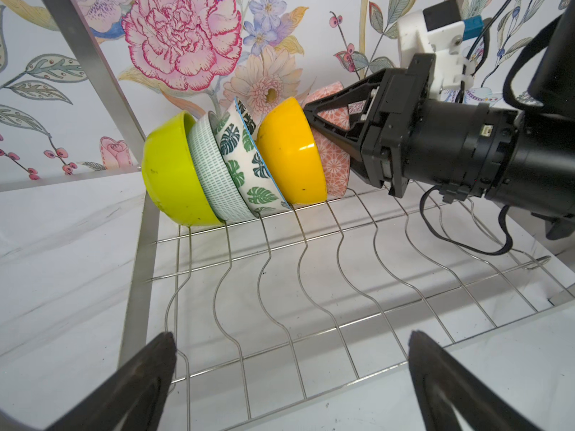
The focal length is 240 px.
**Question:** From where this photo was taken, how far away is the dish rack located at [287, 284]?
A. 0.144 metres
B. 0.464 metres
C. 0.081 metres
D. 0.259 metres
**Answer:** D.

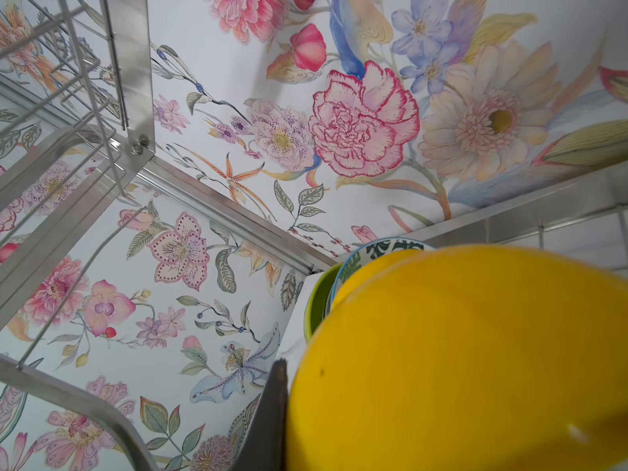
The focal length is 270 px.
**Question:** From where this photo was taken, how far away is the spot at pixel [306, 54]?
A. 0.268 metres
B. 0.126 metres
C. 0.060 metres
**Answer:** A.

